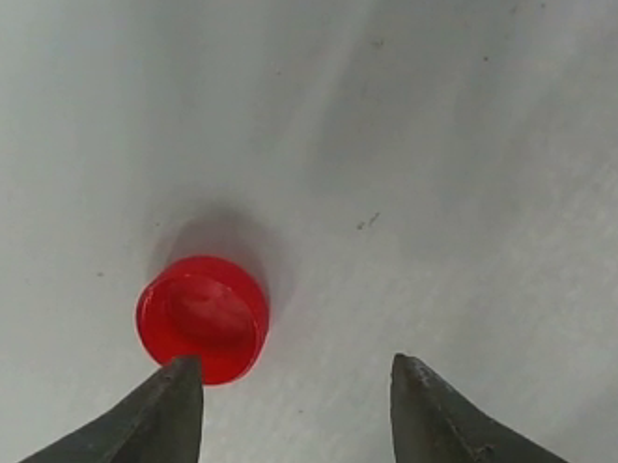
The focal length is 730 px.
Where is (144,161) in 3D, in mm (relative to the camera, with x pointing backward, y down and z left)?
(-178, -17, 40)

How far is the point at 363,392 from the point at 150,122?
87 millimetres

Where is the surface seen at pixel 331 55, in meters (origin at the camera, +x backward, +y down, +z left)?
(-0.160, -0.038, -0.005)

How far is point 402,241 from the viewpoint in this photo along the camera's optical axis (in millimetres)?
173

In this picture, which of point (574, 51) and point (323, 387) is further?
point (323, 387)

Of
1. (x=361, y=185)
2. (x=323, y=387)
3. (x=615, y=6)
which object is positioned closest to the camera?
(x=615, y=6)

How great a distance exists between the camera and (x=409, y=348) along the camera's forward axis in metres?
0.18

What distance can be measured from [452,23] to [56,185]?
0.338 feet

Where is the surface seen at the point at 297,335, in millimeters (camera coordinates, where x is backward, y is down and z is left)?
(-188, 27, 3)

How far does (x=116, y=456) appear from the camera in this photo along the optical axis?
0.09 meters

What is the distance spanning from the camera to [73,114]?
6.96 inches

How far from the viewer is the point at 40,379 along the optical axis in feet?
0.69

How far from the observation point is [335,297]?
0.18 m

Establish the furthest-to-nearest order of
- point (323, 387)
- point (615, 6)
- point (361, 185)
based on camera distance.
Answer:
point (323, 387) → point (361, 185) → point (615, 6)

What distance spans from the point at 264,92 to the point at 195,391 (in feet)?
0.23

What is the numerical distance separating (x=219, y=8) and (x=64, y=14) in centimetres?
3.7

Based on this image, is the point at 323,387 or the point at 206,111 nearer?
the point at 206,111

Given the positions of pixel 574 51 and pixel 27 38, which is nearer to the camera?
pixel 574 51

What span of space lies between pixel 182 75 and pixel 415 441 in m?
0.10

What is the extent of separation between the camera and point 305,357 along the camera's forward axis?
0.622ft

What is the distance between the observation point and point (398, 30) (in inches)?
6.13

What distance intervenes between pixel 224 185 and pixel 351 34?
0.05 m

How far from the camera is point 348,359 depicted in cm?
18.7
